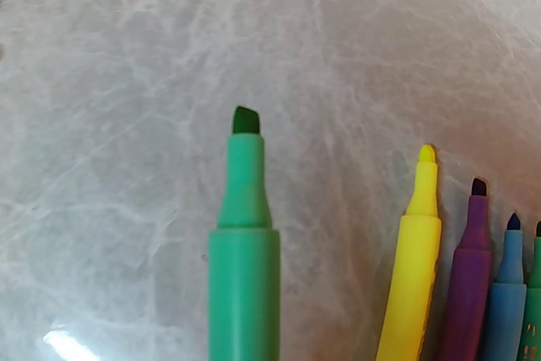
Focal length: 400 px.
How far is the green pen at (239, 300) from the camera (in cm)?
7.9
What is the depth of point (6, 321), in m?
0.146
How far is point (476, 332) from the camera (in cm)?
11.0
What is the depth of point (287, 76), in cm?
14.4
